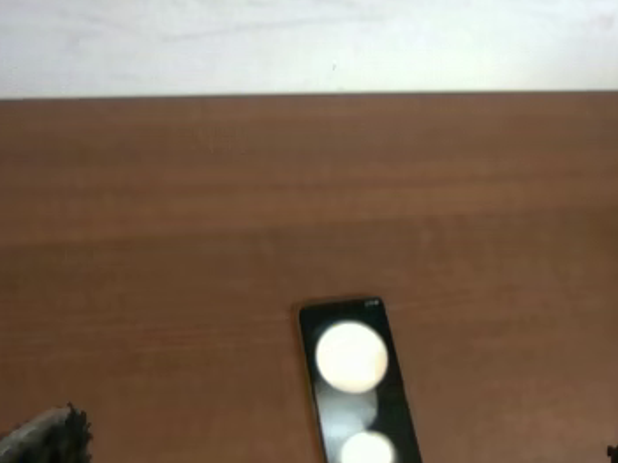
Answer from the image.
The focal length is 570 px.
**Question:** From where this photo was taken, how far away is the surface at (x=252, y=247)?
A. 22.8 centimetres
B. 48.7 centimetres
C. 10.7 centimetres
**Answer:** B

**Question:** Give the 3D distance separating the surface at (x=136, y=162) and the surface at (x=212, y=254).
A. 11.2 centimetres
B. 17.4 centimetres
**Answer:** A

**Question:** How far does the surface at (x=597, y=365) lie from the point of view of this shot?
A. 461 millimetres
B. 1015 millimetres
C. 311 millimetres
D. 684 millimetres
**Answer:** A

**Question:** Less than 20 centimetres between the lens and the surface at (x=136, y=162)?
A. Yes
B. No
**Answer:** B

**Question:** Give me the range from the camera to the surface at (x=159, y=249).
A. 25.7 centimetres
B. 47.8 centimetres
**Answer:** B

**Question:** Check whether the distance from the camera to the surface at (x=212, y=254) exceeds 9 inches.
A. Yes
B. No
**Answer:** A

